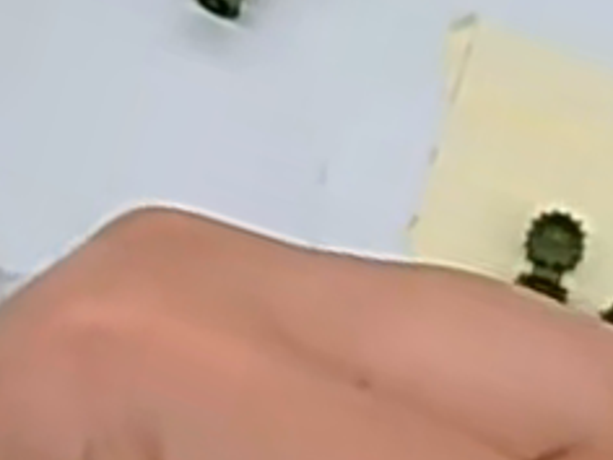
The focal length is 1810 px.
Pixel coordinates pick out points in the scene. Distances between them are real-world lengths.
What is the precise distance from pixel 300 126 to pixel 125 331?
0.132 meters

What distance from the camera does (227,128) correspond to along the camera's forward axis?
0.911 ft

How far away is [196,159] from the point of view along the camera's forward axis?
0.907 ft

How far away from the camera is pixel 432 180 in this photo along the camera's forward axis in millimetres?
274

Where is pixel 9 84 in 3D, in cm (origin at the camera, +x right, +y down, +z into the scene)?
(-4.6, -2.2, 28.0)

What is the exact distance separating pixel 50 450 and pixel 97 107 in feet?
0.450

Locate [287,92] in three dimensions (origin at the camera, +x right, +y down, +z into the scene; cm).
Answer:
(-0.3, -2.1, 28.0)

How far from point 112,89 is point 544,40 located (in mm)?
67

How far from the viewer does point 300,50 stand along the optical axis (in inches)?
11.09

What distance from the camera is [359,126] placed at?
0.278m

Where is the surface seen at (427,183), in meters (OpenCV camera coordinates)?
(0.018, -0.007, 0.274)

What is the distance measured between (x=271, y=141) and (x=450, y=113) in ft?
0.092

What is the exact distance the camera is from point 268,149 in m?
0.277

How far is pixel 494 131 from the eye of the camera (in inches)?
10.88

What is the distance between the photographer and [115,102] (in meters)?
0.278

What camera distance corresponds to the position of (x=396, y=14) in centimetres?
28.3
